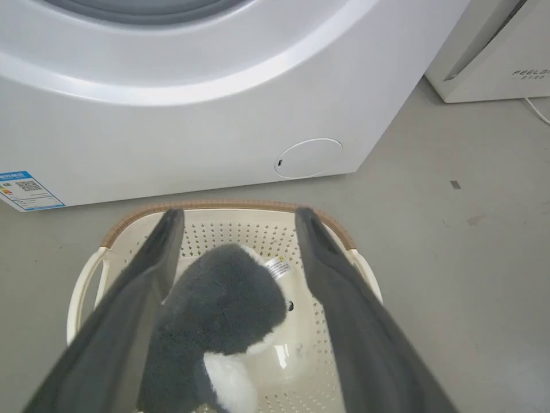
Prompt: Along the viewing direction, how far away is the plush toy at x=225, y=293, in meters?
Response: 0.33m

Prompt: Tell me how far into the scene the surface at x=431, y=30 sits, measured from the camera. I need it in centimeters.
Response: 30cm

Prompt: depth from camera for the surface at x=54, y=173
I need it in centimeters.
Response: 37cm

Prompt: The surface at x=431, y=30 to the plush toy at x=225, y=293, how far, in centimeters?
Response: 37cm

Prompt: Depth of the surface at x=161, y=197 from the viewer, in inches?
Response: 19in

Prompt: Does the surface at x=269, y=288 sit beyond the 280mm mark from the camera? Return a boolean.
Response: True

